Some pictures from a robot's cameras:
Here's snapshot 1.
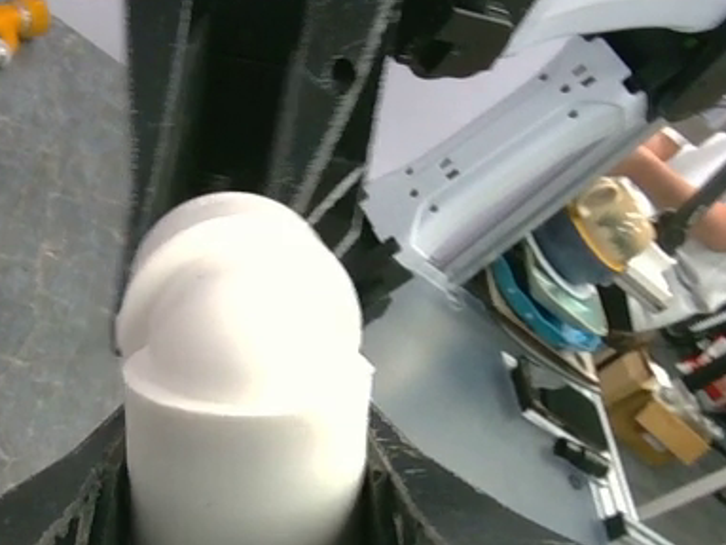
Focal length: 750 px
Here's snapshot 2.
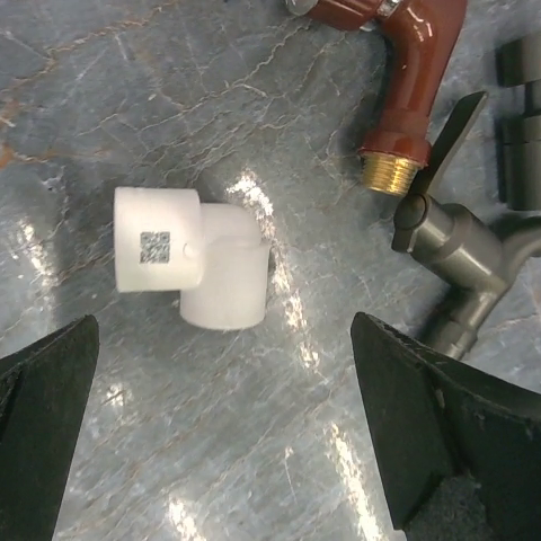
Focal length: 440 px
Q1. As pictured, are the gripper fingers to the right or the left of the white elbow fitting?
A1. right

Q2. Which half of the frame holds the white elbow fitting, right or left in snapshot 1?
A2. left

